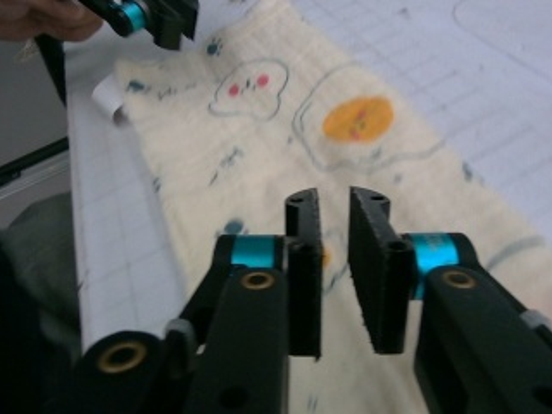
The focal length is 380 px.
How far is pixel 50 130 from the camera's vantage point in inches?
59.08

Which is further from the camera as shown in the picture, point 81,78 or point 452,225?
point 81,78

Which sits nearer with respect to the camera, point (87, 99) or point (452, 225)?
point (452, 225)

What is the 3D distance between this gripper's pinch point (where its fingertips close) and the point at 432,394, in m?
0.06

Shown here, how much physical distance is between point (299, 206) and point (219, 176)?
0.411 ft

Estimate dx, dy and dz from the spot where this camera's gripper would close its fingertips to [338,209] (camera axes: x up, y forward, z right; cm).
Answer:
(0.5, 6.8, 1.6)

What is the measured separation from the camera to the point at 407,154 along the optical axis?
0.19 m

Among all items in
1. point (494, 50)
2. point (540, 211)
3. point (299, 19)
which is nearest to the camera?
point (540, 211)

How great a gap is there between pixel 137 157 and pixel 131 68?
0.08m

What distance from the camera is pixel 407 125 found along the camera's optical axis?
7.85 inches

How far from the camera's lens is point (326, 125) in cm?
21.6

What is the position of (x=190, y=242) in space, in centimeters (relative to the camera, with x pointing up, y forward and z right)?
(-1.8, 19.4, -4.3)

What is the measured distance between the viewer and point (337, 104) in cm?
22.4

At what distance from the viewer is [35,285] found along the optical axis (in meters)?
0.31

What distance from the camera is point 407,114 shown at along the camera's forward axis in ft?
0.67

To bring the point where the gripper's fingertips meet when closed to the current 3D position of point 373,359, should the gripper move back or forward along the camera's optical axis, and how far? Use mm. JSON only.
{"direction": "forward", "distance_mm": 27}

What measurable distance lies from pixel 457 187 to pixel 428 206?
0.058ft

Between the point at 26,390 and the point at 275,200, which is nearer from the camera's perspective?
the point at 275,200

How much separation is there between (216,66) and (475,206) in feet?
0.68

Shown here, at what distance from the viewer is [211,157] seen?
227 millimetres

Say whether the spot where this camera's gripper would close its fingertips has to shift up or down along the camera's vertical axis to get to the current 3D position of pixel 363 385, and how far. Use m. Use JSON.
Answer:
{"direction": "down", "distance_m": 0.059}

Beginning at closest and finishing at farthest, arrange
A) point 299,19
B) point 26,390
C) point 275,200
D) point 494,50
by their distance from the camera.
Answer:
point 275,200 < point 494,50 < point 26,390 < point 299,19

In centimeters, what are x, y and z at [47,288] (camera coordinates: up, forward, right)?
(-6.6, 31.0, -18.4)

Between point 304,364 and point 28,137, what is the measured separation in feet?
5.64

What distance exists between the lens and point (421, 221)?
0.16 m

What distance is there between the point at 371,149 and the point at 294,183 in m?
0.04

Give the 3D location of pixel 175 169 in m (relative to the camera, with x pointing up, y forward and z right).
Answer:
(0.022, 0.228, -0.060)
